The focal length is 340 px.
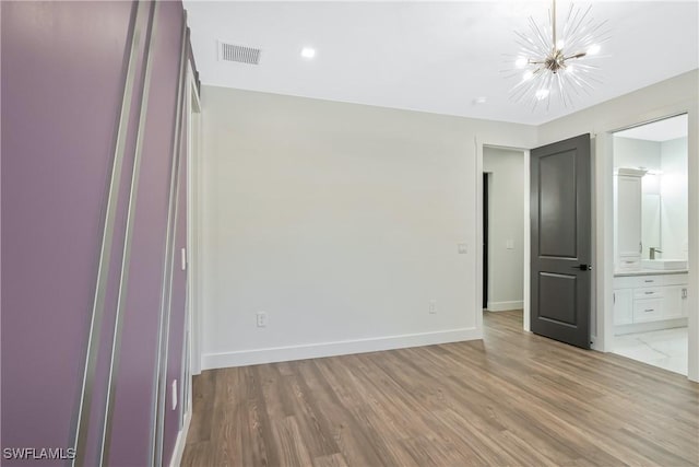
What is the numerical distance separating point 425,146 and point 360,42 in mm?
1656

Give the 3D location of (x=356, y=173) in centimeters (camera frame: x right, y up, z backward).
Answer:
(7, 63, -359)

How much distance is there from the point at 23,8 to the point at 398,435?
7.65 ft

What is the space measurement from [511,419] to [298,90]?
3.19 m

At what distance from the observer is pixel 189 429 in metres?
2.11

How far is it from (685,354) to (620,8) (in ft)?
11.5

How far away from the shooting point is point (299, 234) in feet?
11.1

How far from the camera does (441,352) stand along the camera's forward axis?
3.57 metres

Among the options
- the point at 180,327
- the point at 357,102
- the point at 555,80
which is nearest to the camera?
the point at 180,327

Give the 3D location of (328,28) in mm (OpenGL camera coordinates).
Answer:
(-145, 1386, -2311)

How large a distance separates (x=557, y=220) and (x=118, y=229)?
431 cm

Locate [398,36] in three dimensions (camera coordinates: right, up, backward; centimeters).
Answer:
(34, 138, -239)

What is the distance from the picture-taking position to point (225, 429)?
6.97 ft

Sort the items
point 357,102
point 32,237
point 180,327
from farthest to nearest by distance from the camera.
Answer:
point 357,102
point 180,327
point 32,237

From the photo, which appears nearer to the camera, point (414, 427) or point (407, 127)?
point (414, 427)

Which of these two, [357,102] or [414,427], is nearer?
[414,427]

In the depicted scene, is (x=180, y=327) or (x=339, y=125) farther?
(x=339, y=125)

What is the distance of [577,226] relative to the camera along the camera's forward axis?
374 centimetres

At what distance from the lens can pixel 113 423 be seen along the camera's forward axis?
935mm

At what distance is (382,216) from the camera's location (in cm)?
367

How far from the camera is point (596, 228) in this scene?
12.0 feet

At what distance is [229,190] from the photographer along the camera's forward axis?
3.17 metres

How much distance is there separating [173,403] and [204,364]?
4.65ft
